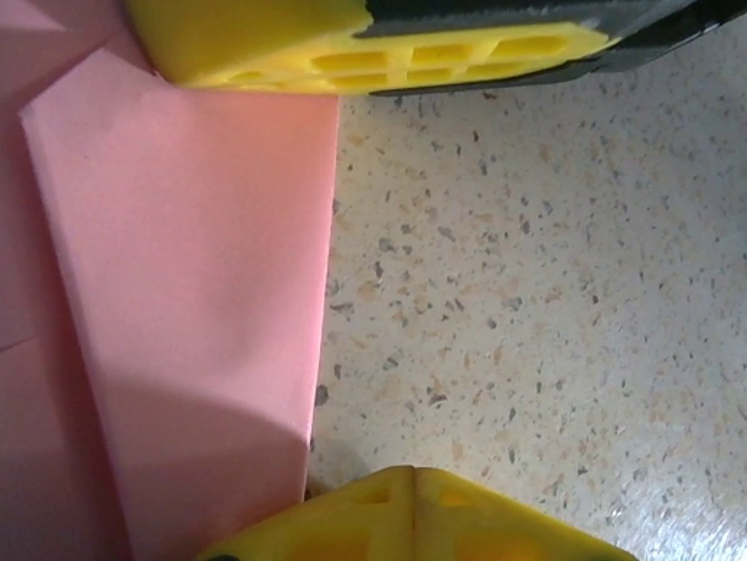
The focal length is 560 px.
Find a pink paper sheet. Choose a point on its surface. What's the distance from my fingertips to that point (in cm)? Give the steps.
Where the fingertips would meet: at (412, 501), depth ≈ 9.3 cm
Pink paper sheet: at (189, 198), depth ≈ 8.2 cm
Forward = object depth - fingertip depth = 8.2 - 9.3 = -1.1 cm
Right of the fingertips ≈ -3.3 cm
Down from the fingertips ≈ -4.8 cm
Distance = sqrt(forward^2 + right^2 + down^2) = sqrt((-1.1)^2 + (-3.3)^2 + (-4.8)^2) = 5.9 cm
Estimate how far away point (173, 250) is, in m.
0.079
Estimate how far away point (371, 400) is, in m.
0.098
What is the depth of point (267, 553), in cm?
6.5
